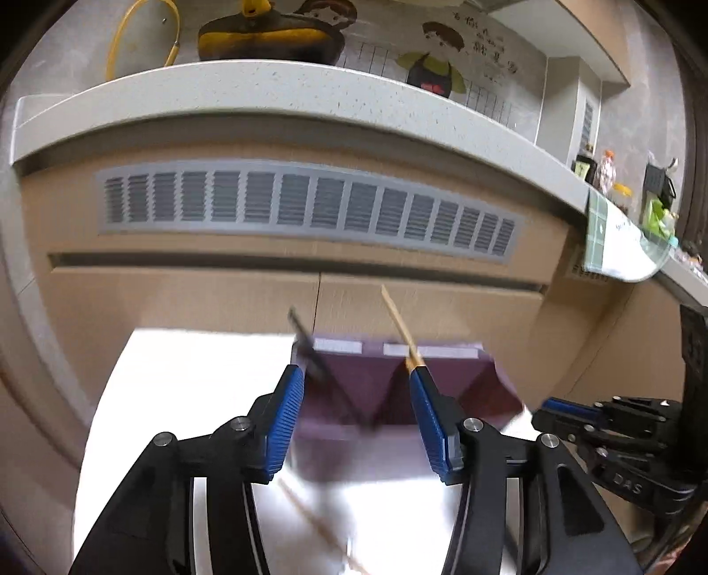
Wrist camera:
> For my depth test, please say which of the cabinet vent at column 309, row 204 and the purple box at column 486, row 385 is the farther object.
the cabinet vent
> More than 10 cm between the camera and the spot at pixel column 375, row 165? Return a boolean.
true
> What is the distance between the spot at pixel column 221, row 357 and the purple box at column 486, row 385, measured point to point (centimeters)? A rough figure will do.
roughly 30 cm
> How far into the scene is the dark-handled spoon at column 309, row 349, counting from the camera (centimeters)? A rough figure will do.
roughly 21 cm
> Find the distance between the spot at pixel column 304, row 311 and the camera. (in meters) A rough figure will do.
roughly 0.35 m
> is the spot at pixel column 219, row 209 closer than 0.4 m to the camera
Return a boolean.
true
